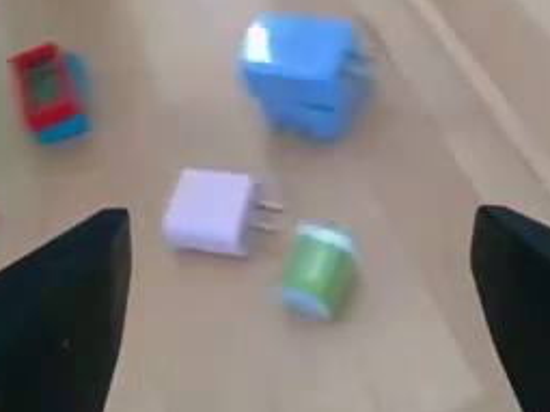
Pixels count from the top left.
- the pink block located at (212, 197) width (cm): 4.4
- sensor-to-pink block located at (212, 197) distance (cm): 37.1
